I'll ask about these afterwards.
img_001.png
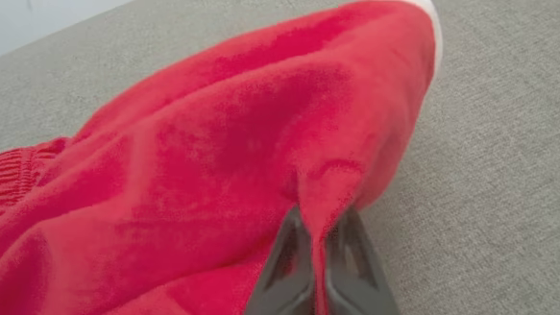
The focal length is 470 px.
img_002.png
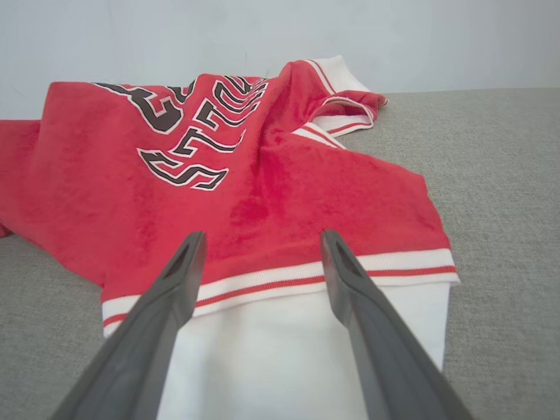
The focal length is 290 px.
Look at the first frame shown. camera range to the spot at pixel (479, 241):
160 millimeters
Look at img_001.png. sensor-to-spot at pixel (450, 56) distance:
242 millimeters
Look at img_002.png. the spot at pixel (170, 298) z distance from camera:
80 millimeters
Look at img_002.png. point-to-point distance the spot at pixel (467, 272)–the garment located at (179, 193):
174 millimeters
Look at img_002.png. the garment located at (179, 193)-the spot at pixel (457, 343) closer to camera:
the spot at pixel (457, 343)
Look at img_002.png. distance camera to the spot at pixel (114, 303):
139 millimeters
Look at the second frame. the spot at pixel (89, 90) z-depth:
215 millimeters
